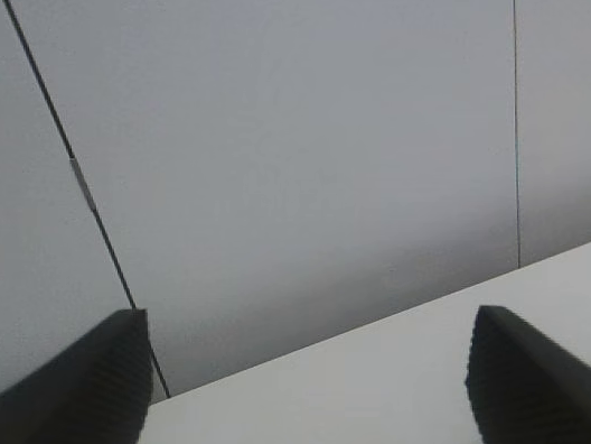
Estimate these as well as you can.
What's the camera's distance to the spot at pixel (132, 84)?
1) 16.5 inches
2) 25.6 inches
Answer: 1
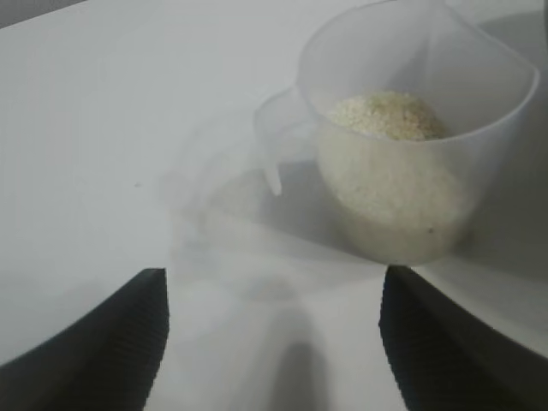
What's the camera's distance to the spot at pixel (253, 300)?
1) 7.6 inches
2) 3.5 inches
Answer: 1
